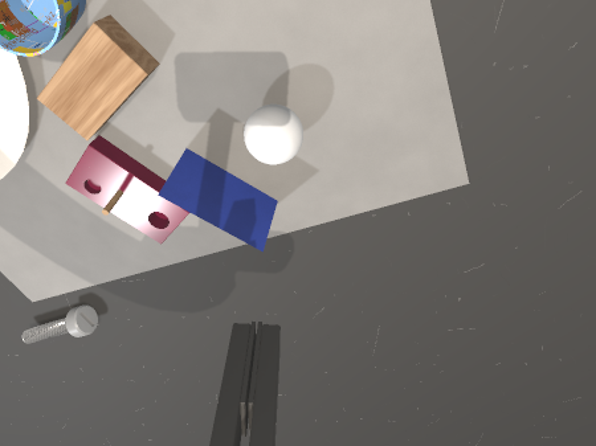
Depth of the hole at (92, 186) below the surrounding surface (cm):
0.6 cm
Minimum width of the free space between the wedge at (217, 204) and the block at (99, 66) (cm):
5.3 cm
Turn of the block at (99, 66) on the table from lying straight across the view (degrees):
41 deg
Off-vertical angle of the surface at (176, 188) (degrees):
10 deg
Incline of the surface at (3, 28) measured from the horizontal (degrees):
82 deg
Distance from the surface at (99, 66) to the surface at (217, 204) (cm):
11.6 cm
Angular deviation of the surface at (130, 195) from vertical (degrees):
90 deg
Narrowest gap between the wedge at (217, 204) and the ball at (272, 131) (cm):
3.9 cm
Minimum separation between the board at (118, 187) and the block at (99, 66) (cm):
0.7 cm
